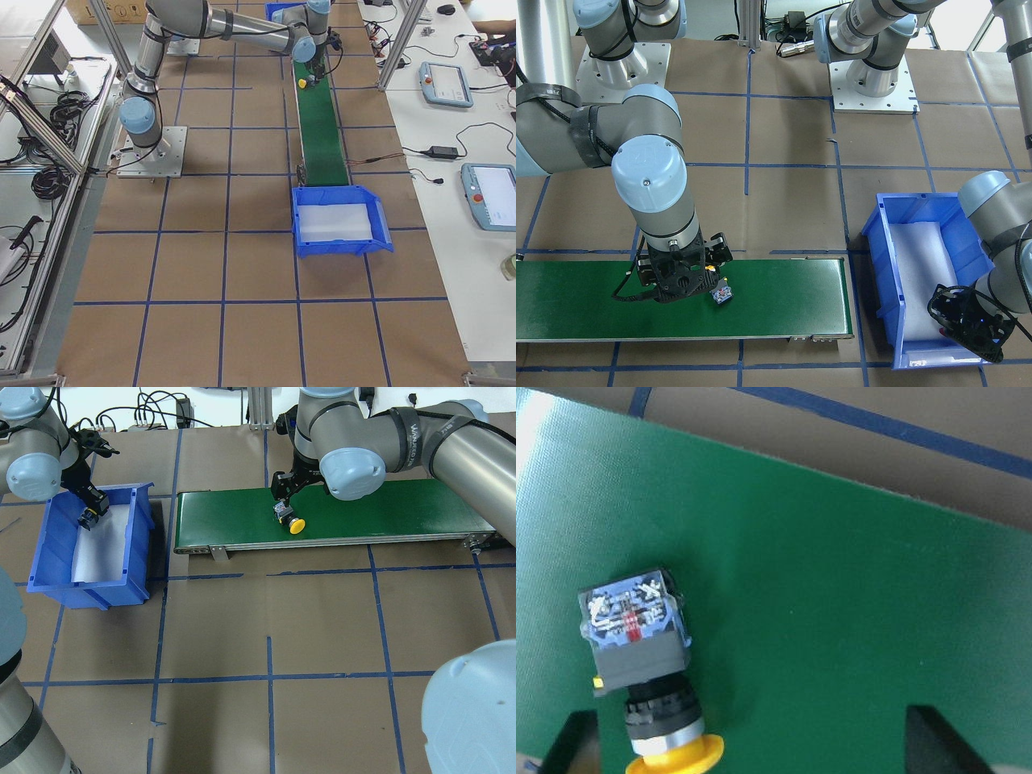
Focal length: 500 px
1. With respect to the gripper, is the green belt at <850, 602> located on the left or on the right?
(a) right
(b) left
a
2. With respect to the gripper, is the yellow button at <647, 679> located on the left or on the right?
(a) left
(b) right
a
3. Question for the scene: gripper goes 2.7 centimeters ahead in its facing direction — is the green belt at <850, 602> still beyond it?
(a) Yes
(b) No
a
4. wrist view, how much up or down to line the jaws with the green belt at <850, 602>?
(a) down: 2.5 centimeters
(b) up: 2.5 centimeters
b
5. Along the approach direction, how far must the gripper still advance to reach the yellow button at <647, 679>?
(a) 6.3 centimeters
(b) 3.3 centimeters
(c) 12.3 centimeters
b
